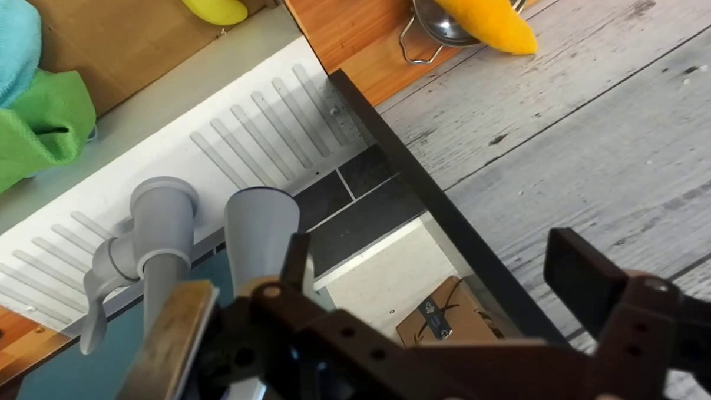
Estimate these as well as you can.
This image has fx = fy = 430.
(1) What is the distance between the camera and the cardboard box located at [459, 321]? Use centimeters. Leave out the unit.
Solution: 143.8
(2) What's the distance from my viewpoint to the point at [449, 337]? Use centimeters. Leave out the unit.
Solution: 142.9
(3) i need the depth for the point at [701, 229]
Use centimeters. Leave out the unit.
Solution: 19.7
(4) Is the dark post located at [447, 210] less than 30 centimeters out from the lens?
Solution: yes
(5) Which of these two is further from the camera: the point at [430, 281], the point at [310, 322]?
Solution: point at [430, 281]
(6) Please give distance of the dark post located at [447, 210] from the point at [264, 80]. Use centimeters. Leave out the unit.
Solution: 18.0
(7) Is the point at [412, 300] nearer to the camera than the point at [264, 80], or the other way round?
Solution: point at [264, 80]
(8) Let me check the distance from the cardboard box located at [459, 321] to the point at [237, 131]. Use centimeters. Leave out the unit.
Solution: 127.2
